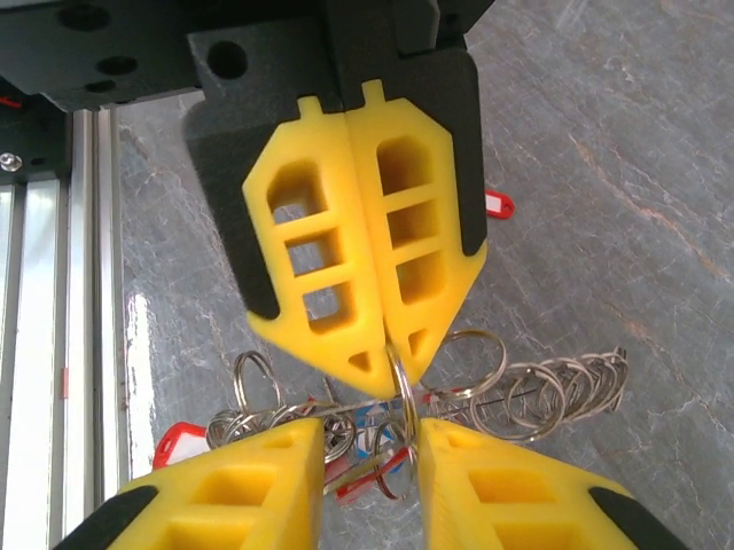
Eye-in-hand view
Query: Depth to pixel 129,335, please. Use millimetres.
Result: 293 mm
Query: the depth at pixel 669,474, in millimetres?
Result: 296 mm
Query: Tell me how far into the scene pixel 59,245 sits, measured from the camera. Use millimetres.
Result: 313 mm
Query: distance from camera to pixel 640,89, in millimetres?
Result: 448 mm
